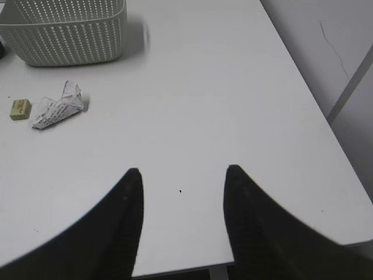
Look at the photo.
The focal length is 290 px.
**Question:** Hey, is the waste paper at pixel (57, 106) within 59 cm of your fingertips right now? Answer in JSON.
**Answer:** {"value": true}

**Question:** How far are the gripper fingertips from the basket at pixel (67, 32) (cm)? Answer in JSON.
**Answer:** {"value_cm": 39.9}

